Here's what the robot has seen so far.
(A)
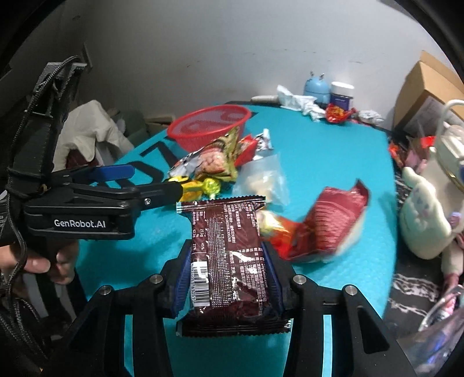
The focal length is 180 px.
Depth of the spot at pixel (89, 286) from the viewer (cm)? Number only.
17.5
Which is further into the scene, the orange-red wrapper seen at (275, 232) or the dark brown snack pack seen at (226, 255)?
orange-red wrapper
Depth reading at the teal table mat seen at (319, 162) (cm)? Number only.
26.7
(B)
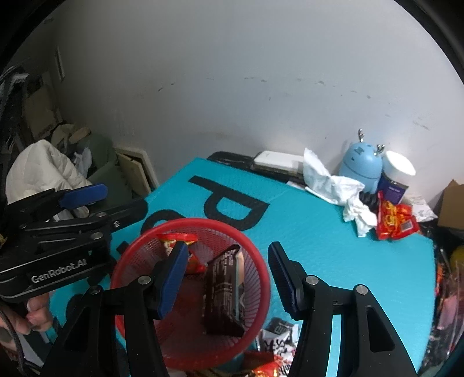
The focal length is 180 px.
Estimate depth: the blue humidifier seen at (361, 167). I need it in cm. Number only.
23.5
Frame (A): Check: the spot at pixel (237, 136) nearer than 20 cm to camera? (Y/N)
N
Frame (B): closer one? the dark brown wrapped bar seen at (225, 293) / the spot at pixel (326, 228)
dark brown wrapped bar seen at (225, 293)
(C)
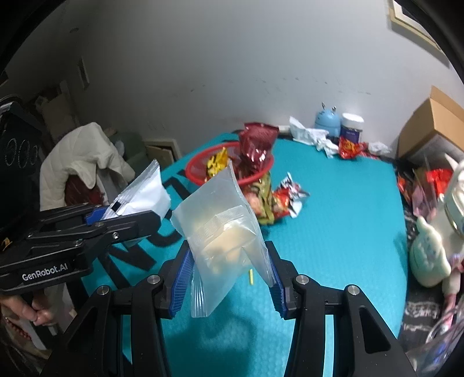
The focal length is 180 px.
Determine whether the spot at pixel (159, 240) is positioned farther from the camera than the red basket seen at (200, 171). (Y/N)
N
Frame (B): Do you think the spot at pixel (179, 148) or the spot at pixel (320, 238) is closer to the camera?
spot at pixel (320, 238)
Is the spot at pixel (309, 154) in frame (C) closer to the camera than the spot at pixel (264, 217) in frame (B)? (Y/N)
N
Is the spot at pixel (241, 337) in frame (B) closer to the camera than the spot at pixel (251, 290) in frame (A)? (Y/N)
N
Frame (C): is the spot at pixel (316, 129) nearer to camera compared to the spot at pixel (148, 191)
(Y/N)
N
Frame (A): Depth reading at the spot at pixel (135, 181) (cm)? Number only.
33.4
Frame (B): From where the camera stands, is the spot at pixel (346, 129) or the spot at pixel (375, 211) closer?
spot at pixel (375, 211)
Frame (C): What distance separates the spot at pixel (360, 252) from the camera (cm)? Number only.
20.0
